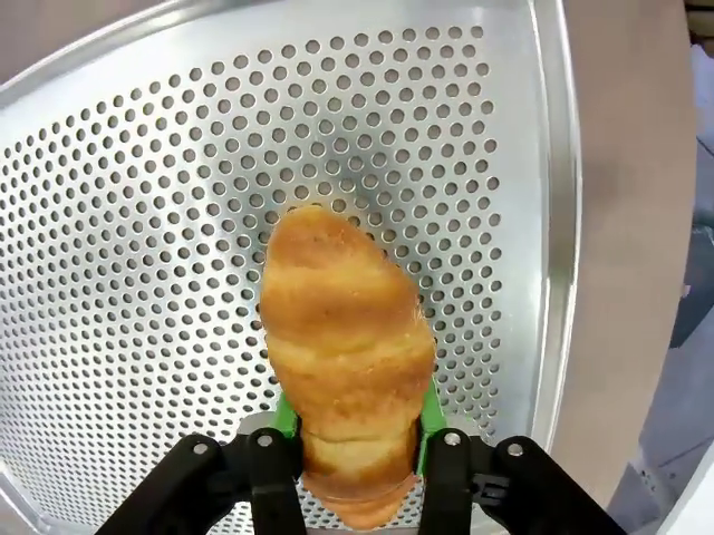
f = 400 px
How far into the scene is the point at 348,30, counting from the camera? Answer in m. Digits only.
0.116
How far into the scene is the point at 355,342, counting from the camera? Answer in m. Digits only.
0.105
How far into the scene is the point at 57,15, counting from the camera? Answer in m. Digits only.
0.102
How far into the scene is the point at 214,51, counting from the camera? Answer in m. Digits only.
0.116
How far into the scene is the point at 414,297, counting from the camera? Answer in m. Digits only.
0.115
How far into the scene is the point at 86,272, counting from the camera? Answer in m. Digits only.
0.145
